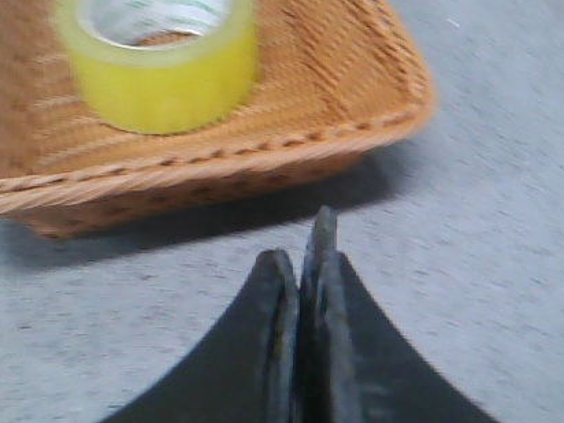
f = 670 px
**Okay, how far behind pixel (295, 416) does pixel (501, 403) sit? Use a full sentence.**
The offset in depth of pixel (501, 403) relative to pixel (295, 416) is 201 mm.

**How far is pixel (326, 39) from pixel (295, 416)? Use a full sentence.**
The segment joining pixel (326, 39) and pixel (295, 416) has a length of 340 mm.

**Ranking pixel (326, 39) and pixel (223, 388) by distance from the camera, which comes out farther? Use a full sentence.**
Between pixel (326, 39) and pixel (223, 388), the object deeper in the scene is pixel (326, 39).

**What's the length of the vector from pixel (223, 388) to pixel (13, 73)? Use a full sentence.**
From pixel (223, 388) to pixel (13, 73) it is 372 mm.

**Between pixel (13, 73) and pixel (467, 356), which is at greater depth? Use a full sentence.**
When pixel (13, 73) and pixel (467, 356) are compared by camera distance, the farther is pixel (13, 73).

